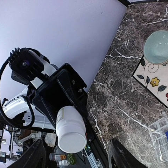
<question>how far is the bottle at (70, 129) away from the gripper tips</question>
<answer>Approx. 0.7 inches.</answer>
